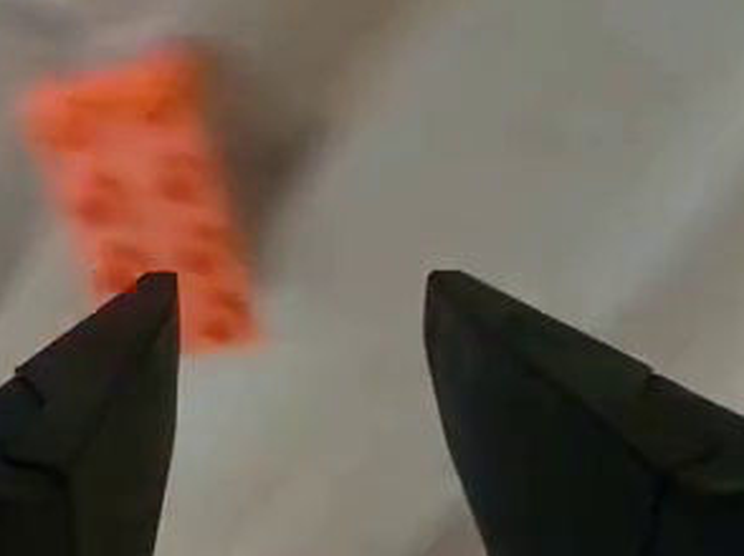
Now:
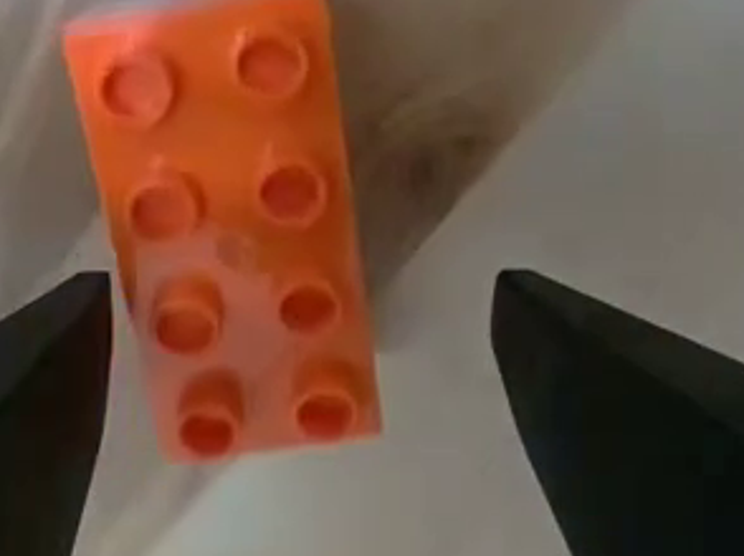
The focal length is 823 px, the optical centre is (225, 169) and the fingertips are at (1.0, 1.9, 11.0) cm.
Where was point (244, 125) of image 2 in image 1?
[149, 145]
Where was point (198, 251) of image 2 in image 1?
[120, 228]
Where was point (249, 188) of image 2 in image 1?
[150, 187]
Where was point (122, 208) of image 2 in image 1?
[68, 202]
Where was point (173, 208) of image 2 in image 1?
[103, 200]
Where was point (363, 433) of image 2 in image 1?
[246, 341]
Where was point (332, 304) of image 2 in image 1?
[220, 255]
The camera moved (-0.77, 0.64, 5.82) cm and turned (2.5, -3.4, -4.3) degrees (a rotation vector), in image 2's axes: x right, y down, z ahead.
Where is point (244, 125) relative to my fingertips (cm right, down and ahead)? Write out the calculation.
Match in image 1: (149, 145)
Lens distortion: small
Without the rotation = (149, 145) rotated by (-2.5, 3.4, 4.3) degrees = (199, 177)
Parallax in y = 177 - 125 = 52 px
Pixels from centre = 177 - 169 = 8 px
Depth = (focal length · move down - pixels from centre · move ahead) / parallax = (823 · 0.64 - 8 · 5.82) / 52 = (526.72 - 46.56) / 52 = 480.16 / 52 = 9.2 cm
Right of the camera = (x - centre x) · depth / focal length = (244 - 225) · 9.2 / 823 = 0.2 cm
Down from the camera = (y - centre y) · depth / focal length = (125 - 169) · 9.2 / 823 = -0.5 cm
Offset = (right, down, depth) - fingertips = (0.2, -0.5, 9.2) - (1.0, 1.9, 11.0) = (-0.8, -2.4, -1.8) cm
Between the fingers? no
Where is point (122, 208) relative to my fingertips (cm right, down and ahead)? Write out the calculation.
Match in image 1: (68, 202)
Lens distortion: small
Without the rotation = (68, 202) rotated by (-2.5, 3.4, 4.3) degrees = (114, 228)
Parallax in y = 228 - 208 = 20 px
Pixels from centre = 228 - 169 = 59 px
Depth = (focal length · move down - pixels from centre · move ahead) / parallax = (823 · 0.64 - 59 · 5.82) / 20 = (526.72 - 343.38) / 20 = 183.34 / 20 = 9.2 cm
Right of the camera = (x - centre x) · depth / focal length = (122 - 225) · 9.2 / 823 = -1.2 cm
Down from the camera = (y - centre y) · depth / focal length = (208 - 169) · 9.2 / 823 = 0.4 cm
Offset = (right, down, depth) - fingertips = (-1.2, 0.4, 9.2) - (1.0, 1.9, 11.0) = (-2.2, -1.5, -1.8) cm
Between the fingers? no
